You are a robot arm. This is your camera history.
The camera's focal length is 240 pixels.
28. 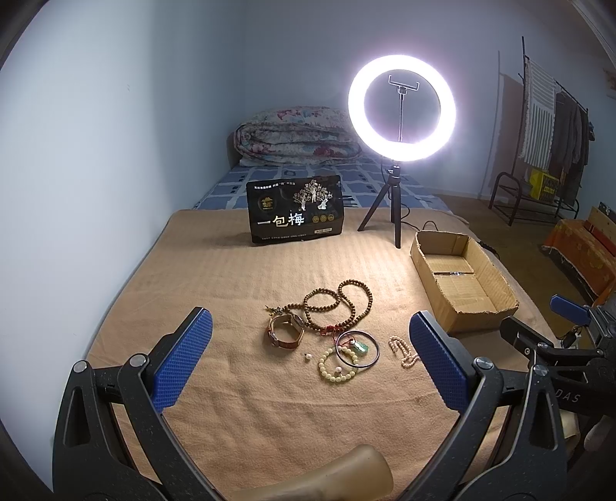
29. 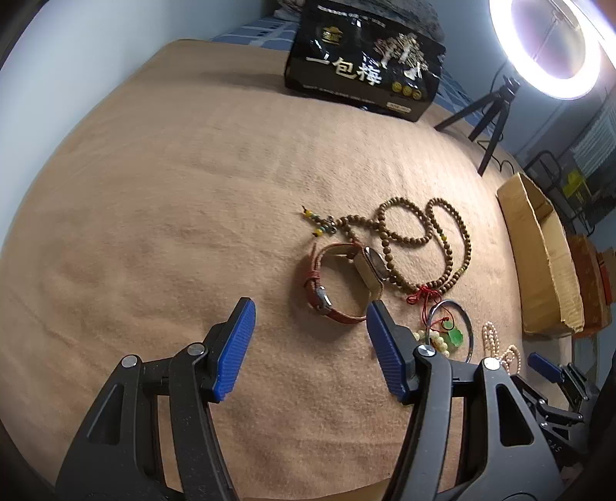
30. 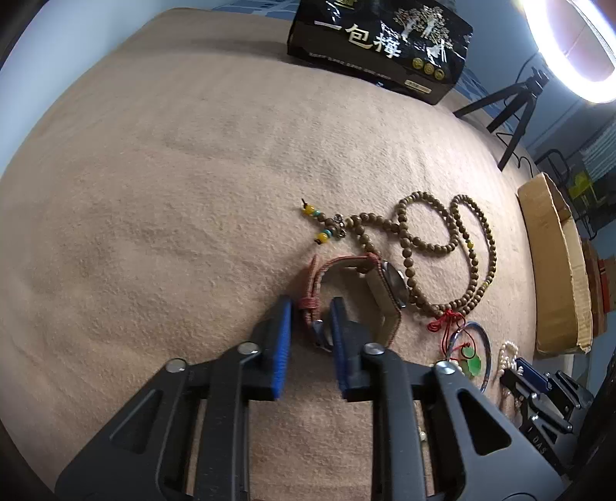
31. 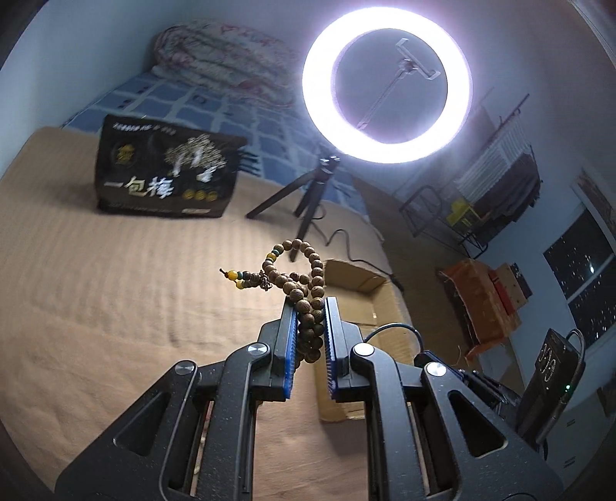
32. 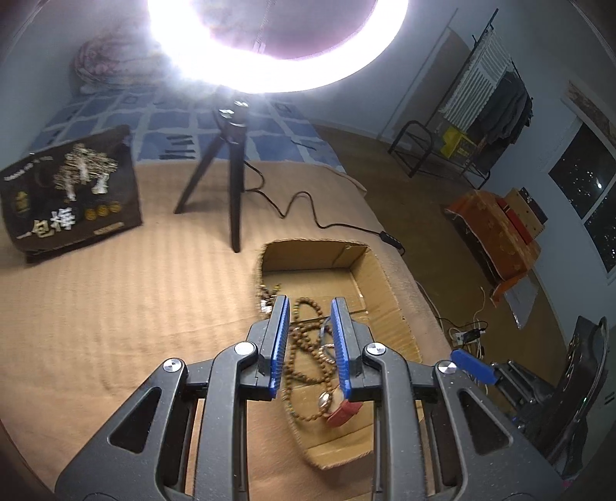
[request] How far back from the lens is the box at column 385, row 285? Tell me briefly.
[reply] Approximately 320 mm.
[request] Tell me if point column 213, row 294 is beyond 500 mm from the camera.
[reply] No
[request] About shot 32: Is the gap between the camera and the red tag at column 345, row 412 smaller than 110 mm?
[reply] No
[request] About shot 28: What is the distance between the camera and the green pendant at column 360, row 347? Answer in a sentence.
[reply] Its depth is about 340 mm.
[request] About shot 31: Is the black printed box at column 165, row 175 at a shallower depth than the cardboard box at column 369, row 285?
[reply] Yes
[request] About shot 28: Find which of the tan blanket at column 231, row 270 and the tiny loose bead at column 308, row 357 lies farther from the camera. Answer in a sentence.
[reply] The tan blanket is further away.
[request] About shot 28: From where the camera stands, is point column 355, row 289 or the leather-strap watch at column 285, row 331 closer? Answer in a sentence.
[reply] The leather-strap watch at column 285, row 331 is in front.
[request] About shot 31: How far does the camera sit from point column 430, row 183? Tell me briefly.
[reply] Approximately 2123 mm.
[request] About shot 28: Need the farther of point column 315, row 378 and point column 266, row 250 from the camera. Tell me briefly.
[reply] point column 266, row 250
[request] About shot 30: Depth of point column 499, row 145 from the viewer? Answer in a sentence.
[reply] The camera is 336 mm from point column 499, row 145.
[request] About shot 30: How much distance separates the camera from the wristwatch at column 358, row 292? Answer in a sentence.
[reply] The camera is 137 mm from the wristwatch at column 358, row 292.
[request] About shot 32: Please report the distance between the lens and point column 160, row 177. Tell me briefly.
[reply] 366 mm from the camera.
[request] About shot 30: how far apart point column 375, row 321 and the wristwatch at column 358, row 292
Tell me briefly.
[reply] 21 mm or so.
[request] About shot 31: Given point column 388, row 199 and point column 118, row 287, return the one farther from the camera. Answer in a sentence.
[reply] It's point column 388, row 199.
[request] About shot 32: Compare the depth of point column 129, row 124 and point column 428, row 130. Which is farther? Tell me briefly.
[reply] Point column 428, row 130, I'd say.
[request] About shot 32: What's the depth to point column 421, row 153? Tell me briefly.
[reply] Close to 2179 mm.
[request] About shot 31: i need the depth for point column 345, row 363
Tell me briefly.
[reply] 76 mm or so.
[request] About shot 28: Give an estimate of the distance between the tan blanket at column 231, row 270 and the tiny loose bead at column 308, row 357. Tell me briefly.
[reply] Close to 263 mm.
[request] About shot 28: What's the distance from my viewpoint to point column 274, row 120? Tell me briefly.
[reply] Roughly 1133 mm.
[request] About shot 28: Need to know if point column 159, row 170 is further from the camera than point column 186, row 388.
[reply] Yes
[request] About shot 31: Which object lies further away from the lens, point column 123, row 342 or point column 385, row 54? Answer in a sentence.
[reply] Point column 385, row 54 is the more distant one.
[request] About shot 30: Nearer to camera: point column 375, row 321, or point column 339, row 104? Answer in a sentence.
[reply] The closer one is point column 375, row 321.
